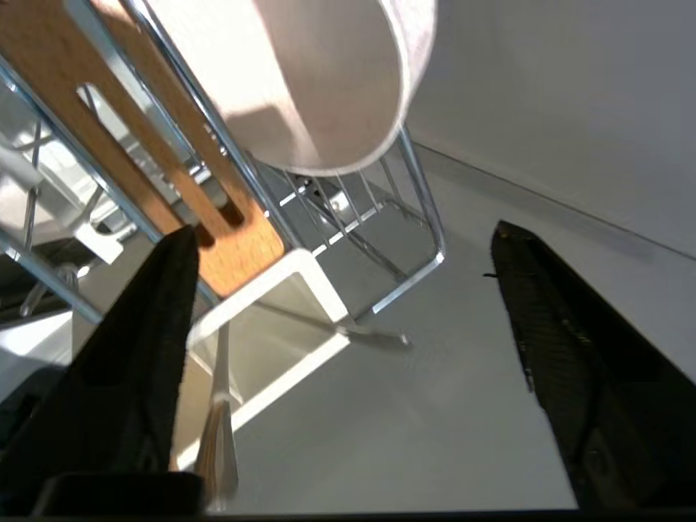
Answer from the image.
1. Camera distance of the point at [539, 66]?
~287 mm
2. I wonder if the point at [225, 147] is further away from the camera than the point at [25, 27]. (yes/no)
yes
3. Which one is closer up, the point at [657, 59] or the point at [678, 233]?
the point at [657, 59]
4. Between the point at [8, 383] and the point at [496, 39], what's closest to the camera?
the point at [496, 39]
